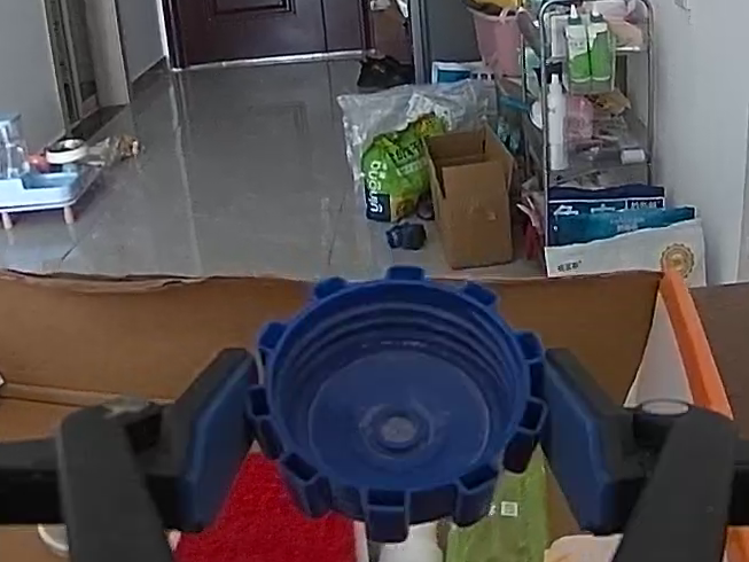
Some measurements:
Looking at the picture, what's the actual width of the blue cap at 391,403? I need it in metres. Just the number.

0.046

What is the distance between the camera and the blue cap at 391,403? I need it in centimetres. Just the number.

13.9

